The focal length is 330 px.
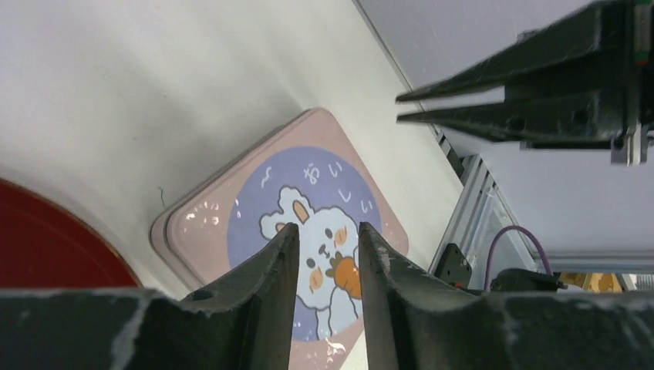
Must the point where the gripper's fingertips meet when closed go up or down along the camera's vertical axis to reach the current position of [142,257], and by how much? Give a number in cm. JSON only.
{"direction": "down", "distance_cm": 3.4}

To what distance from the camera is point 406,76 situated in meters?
0.544

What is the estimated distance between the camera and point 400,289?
75 mm

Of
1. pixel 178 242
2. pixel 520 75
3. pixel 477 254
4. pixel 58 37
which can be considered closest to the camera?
pixel 520 75

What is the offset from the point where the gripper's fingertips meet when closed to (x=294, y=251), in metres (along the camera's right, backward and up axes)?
(-0.011, 0.030, -0.005)

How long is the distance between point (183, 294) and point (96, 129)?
13.9 centimetres

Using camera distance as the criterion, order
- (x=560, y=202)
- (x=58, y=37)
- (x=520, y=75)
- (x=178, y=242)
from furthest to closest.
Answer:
(x=560, y=202) > (x=58, y=37) > (x=178, y=242) > (x=520, y=75)

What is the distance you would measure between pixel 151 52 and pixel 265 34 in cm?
12.2

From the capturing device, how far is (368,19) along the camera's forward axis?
0.522m

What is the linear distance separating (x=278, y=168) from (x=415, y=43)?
392 mm

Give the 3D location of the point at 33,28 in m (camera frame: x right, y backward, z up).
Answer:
(-0.205, -0.227, 0.108)

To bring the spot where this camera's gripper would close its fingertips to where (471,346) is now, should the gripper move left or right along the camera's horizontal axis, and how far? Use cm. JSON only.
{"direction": "right", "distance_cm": 1.7}

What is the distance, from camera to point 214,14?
317mm

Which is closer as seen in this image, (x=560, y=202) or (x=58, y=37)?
(x=58, y=37)

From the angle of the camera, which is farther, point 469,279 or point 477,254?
point 477,254

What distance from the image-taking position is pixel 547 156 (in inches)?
22.29

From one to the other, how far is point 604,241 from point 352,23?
608 mm

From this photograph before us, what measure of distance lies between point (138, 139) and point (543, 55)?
10.81 inches

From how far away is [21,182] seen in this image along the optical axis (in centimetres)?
21.0

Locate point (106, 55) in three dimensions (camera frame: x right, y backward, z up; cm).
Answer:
(-17.3, -25.3, 10.0)

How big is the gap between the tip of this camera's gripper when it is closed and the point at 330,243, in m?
0.143

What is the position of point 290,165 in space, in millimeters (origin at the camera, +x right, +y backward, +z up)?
(-34, -272, 17)

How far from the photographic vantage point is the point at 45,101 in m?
0.224

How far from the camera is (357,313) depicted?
0.295 metres

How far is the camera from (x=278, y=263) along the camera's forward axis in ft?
0.314

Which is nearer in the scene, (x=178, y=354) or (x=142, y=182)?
(x=178, y=354)

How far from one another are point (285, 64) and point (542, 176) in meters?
0.502
